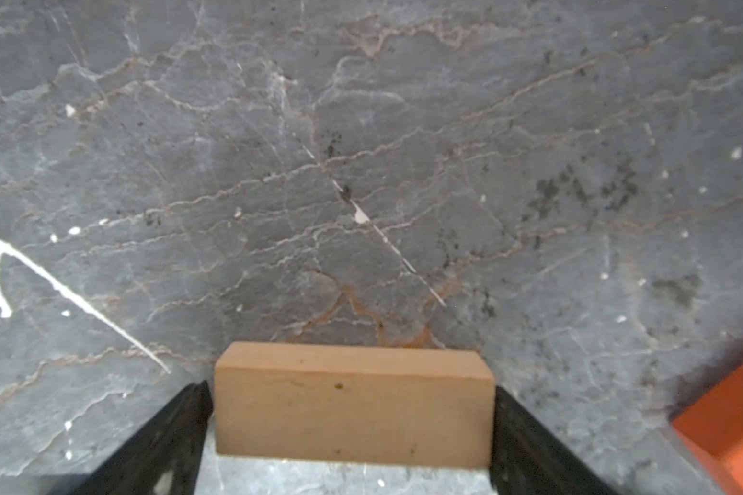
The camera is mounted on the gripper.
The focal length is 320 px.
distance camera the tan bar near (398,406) 8.4cm from the camera.
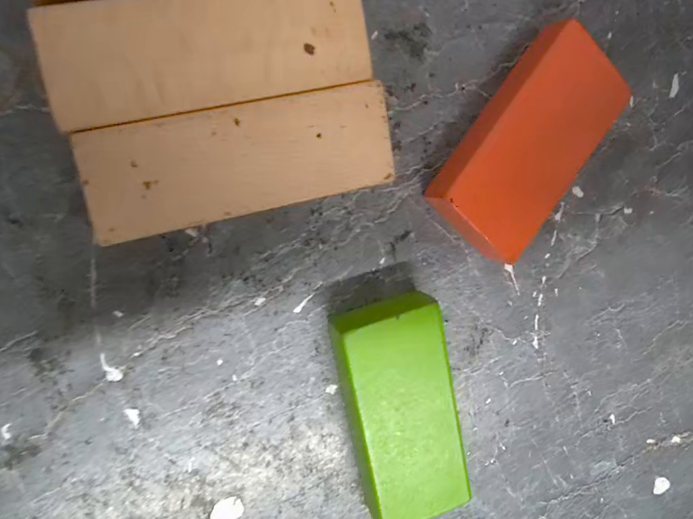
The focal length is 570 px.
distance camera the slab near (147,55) 12.9cm from the camera.
